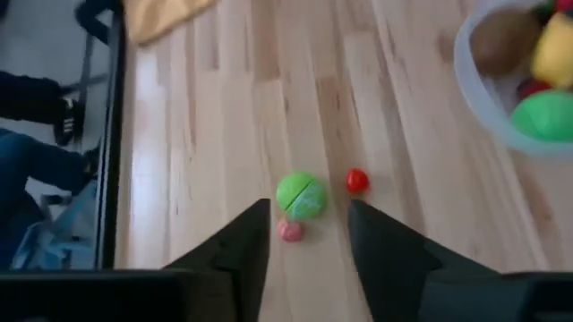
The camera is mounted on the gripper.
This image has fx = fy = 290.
How much depth separates the spot at (444,224) from the spot at (120,245) in metres?
0.122 m farther.
Which one is less deep in the scene, the spot at (510,87) or the spot at (100,226)?
The spot at (510,87) is nearer.
Determine the distance from the red berry at pixel (357,180) to the spot at (420,81). [metres]
About 0.130 m.
Next, the distance between the spot at (276,106) and the spot at (444,224). [metres]
It comes to 0.228 m.
Need depth of the red berry at pixel (357,180) from the camera. [metres]
About 0.294 m.
